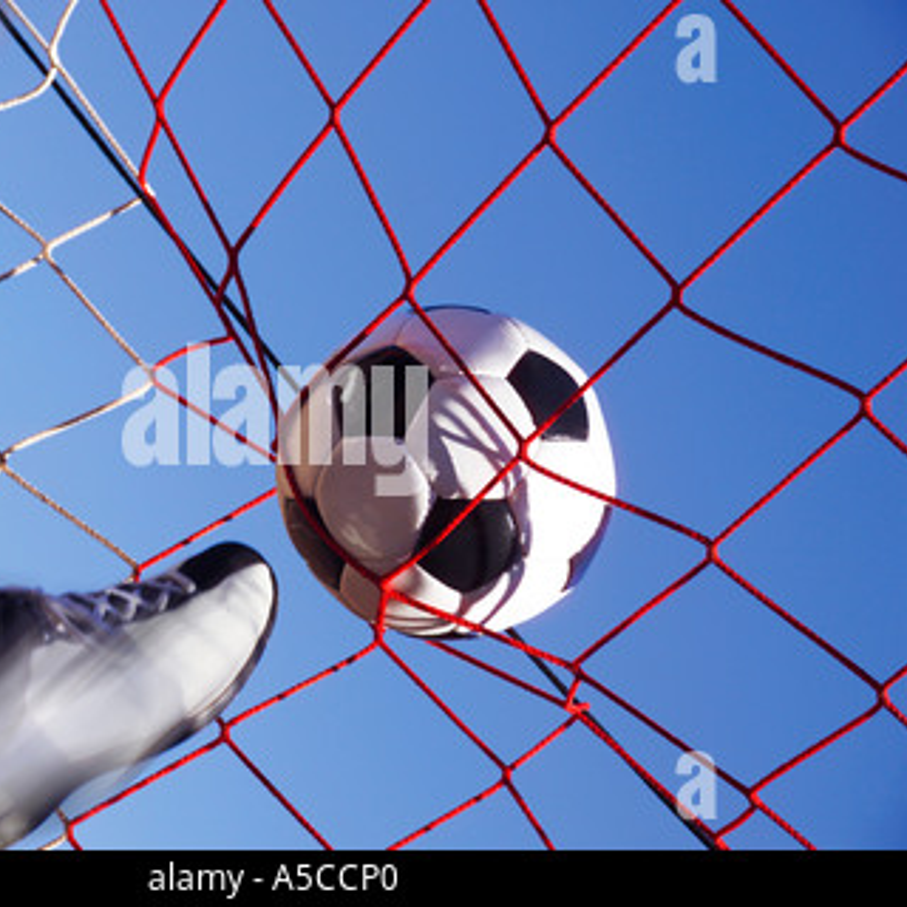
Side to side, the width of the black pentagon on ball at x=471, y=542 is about 0.07 m.
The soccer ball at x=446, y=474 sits 1.27 m from the camera.
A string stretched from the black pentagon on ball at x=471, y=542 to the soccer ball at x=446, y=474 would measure 0.05 m.
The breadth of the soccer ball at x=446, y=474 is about 0.22 m.
